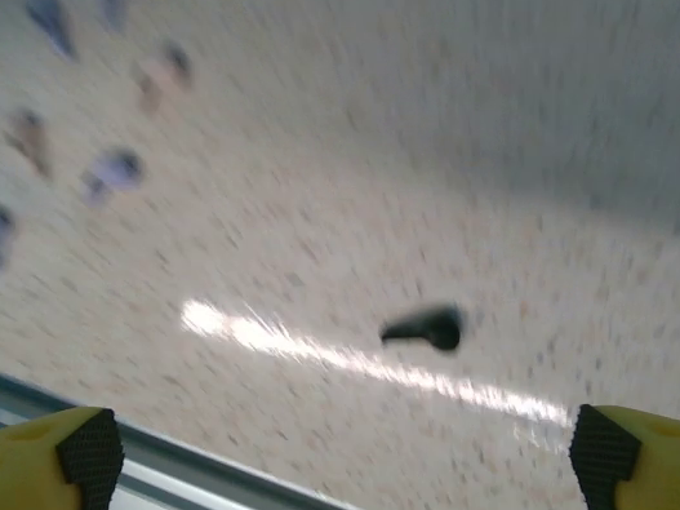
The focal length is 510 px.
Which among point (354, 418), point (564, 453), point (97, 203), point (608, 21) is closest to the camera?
point (608, 21)

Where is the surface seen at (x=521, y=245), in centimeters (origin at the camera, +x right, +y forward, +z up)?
(7.0, 19.3, 0.3)

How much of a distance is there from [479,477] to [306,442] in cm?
7.7

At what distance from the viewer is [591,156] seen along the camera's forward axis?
0.182m

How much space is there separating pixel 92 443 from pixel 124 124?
18.5 cm

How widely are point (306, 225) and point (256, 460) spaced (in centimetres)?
11.6

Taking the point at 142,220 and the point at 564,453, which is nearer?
the point at 564,453

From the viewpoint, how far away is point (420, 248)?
8.04 inches

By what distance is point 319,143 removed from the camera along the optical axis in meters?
0.209

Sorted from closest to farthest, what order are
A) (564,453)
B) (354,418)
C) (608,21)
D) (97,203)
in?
(608,21) < (564,453) < (354,418) < (97,203)

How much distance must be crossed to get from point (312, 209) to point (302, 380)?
7.7 centimetres

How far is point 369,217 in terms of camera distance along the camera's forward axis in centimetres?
20.8

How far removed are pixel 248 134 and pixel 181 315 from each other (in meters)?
0.092

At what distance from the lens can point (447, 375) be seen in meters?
0.209

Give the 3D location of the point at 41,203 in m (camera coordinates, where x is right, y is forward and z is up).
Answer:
(-0.152, 0.255, 0.026)

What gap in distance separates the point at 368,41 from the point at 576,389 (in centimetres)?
15.8

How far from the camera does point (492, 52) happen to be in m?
0.186

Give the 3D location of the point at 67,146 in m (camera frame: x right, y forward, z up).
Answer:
(-0.134, 0.245, 0.053)

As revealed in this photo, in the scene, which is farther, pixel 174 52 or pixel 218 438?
pixel 218 438

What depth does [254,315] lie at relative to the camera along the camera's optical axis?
23.0cm

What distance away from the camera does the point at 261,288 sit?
0.227 meters

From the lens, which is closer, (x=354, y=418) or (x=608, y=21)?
(x=608, y=21)

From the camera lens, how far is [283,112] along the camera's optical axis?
0.694ft
